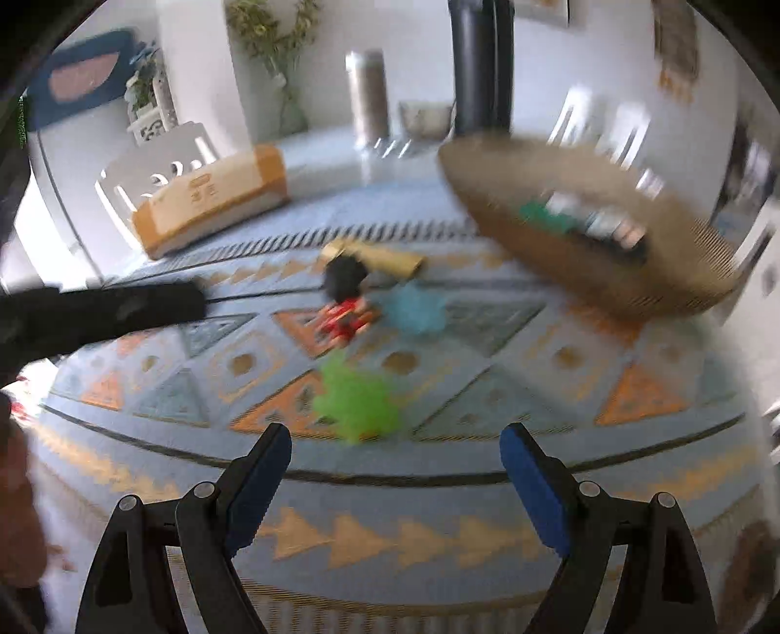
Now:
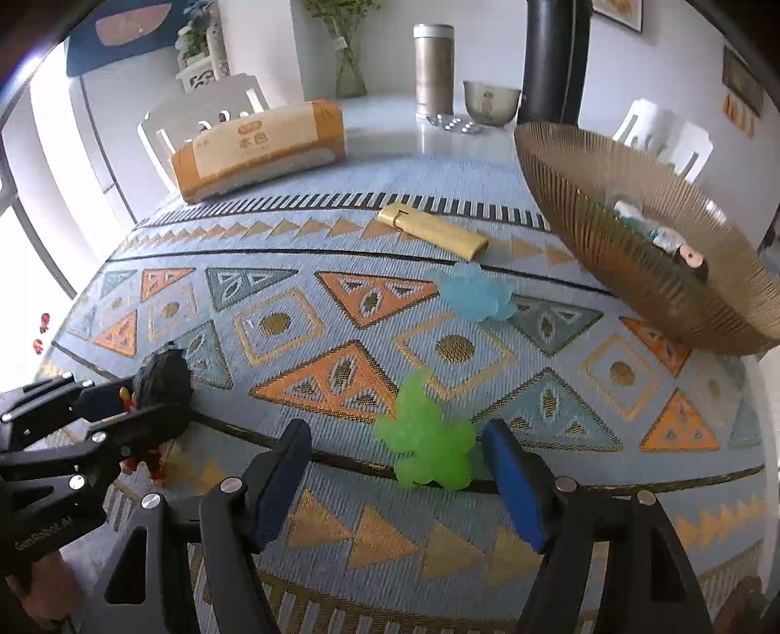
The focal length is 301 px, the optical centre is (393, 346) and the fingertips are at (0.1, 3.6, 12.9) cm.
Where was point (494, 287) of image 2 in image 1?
[427, 301]
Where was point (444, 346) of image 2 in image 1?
[391, 361]
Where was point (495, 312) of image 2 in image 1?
[430, 323]
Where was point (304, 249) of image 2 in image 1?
[261, 292]
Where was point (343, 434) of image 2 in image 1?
[310, 451]
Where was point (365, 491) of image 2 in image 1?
[336, 499]
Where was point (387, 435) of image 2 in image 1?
[349, 447]
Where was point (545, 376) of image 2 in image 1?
[488, 374]
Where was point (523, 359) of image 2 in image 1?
[465, 362]
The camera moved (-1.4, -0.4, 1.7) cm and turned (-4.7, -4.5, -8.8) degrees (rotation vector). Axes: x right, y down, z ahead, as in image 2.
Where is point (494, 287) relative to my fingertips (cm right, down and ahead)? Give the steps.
In image 1: (427, 301)
Lens distortion: too large to triangulate
Estimated depth ≈ 14.3 cm
Right of the camera ≈ 5.1 cm
Down from the camera ≈ -3.0 cm
From the fingertips = (right, down, depth) - fingertips = (5.1, -3.0, 14.3) - (0.1, 3.6, 12.9) = (5.0, -6.6, 1.4) cm
Is that point where the fingertips would close? no
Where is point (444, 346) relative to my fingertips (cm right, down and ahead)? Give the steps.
In image 1: (391, 361)
Lens distortion: small
Without the rotation = (391, 361) rotated by (4.7, 4.5, 8.8) degrees = (414, 338)
Shift in x = 414 - 444 = -30 px
Pixels from centre = 414 - 393 = 21 px
Depth = (focal length * move right - pixels from centre * move ahead) / shift = (301 * (-1.4) - 21 * 1.7) / (-30) = (-421.4 - 35.7) / (-30) = -457.1 / (-30) = 15.2 cm
Right of the camera = (x - centre x) * depth / focal length = (444 - 393) * 15.2 / 301 = 2.6 cm
Down from the camera = (y - centre y) * depth / focal length = (346 - 346) * 15.2 / 301 = 0.0 cm
From the fingertips = (right, down, depth) - fingertips = (2.6, 0.0, 15.2) - (0.1, 3.6, 12.9) = (2.5, -3.6, 2.3) cm
Is that point where the fingertips would close? no
